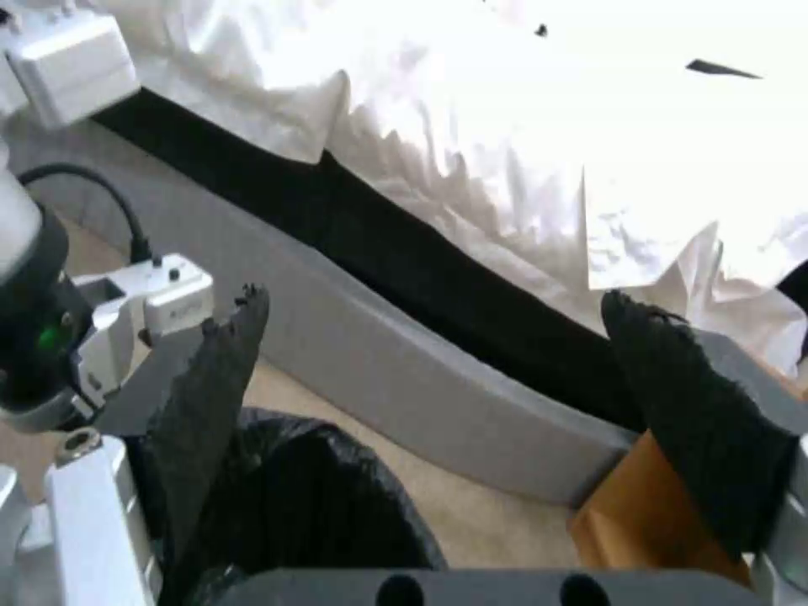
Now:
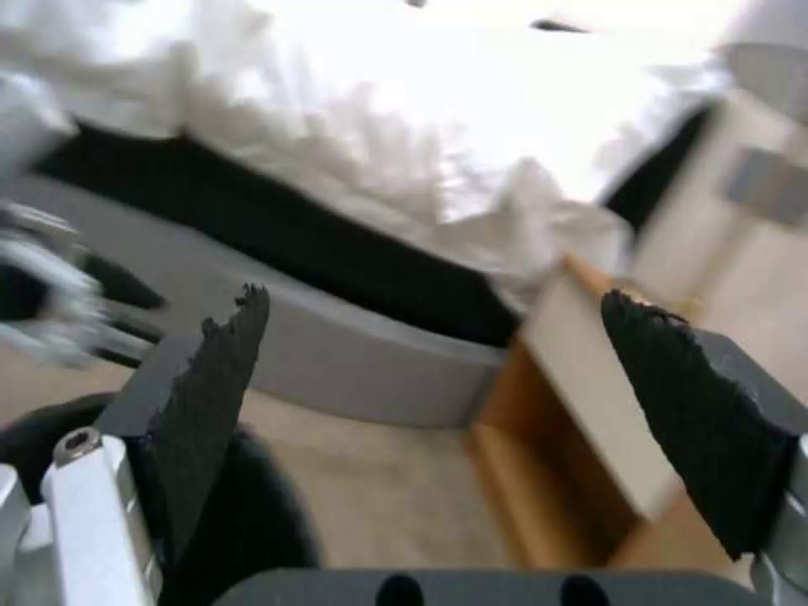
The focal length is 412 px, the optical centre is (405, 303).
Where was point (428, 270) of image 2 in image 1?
[558, 332]
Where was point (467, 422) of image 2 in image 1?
[580, 505]
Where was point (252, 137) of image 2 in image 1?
[395, 170]
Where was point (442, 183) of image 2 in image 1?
[592, 243]
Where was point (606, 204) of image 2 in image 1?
[783, 286]
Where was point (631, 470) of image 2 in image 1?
out of view
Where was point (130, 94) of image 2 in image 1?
[287, 119]
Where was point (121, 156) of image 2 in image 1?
[268, 176]
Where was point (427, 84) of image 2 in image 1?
[586, 131]
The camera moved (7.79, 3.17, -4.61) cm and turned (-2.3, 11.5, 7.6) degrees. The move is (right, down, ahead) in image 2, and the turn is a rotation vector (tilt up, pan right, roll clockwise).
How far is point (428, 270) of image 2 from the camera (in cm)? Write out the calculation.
In image 1: (558, 332)
Lens distortion: small
With the camera's turn undone = (558, 332) rotated by (2.3, -11.5, -7.6) degrees = (471, 300)
Shift in x = 471 - 428 = 43 px
Pixels from centre = 471 - 405 = 66 px
Depth = (focal length * move right - pixels from centre * move ahead) / shift = (412 * 7.79 - 66 * (-4.61)) / 43 = (3209.48 - (-304.26)) / 43 = 3513.74 / 43 = 81.7 cm
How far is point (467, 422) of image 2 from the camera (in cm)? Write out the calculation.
In image 1: (580, 505)
Lens distortion: small, but non-square pixels can throw off triangulation
Estimated depth ~ 101.5 cm
